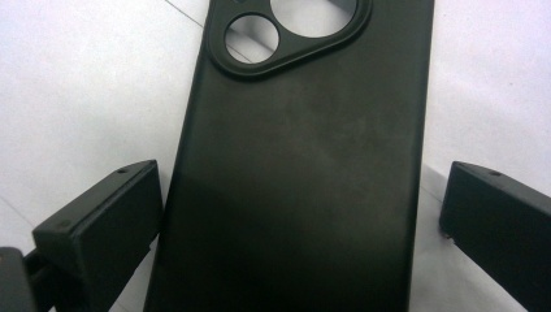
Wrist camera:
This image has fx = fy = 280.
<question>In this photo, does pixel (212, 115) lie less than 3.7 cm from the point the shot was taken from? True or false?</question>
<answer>false</answer>
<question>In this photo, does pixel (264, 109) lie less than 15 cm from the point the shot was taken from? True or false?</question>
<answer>true</answer>
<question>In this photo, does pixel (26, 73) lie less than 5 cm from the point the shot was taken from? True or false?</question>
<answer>false</answer>
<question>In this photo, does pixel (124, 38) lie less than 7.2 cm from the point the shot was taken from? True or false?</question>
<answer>false</answer>
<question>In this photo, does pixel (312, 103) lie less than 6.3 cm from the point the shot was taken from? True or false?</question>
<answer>false</answer>
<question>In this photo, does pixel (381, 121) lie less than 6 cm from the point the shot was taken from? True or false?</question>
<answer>false</answer>
